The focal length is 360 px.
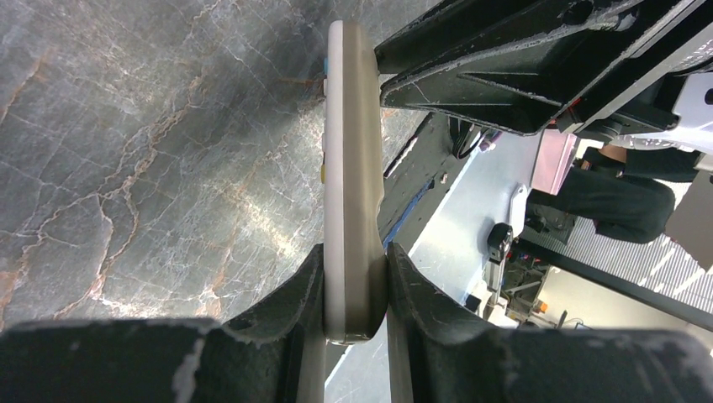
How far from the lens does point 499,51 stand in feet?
0.449

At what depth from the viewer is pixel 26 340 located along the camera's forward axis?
0.033m

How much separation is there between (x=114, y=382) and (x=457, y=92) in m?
0.162

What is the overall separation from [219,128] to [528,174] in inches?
29.49

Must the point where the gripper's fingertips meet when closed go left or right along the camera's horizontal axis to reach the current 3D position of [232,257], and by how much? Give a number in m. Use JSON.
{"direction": "left", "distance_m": 0.062}

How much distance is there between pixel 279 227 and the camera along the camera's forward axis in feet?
0.655

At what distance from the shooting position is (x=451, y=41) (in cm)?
16.5

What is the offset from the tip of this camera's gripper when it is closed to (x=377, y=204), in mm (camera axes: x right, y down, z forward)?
(7, -18, -22)

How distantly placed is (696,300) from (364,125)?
470.9 cm

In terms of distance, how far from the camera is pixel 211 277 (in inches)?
6.81

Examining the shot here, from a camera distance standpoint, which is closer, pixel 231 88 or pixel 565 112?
pixel 231 88

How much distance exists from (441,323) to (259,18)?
13.4 centimetres

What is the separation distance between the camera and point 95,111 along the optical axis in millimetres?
111

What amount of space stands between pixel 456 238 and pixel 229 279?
369 millimetres

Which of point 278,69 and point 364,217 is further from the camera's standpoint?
point 278,69

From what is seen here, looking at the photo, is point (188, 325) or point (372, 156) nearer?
point (188, 325)

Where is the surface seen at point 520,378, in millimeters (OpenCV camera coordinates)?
(14, 15, 31)

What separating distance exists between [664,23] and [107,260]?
0.209m

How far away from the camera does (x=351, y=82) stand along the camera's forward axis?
0.138 m

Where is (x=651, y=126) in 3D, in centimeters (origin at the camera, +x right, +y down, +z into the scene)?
(23.5, -6.2, 29.2)

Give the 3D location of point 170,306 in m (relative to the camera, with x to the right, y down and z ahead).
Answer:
(-0.085, 0.046, 0.160)

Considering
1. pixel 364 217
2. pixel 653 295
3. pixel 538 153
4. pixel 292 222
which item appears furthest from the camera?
pixel 653 295

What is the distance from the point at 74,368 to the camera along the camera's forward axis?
0.031 m

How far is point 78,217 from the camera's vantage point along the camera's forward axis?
0.386ft

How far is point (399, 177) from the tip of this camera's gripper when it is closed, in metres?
0.153

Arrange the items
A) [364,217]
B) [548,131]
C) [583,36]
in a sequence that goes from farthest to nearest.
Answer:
[548,131]
[583,36]
[364,217]

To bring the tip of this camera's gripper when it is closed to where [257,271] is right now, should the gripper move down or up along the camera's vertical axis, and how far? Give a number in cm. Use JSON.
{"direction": "down", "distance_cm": 1.9}
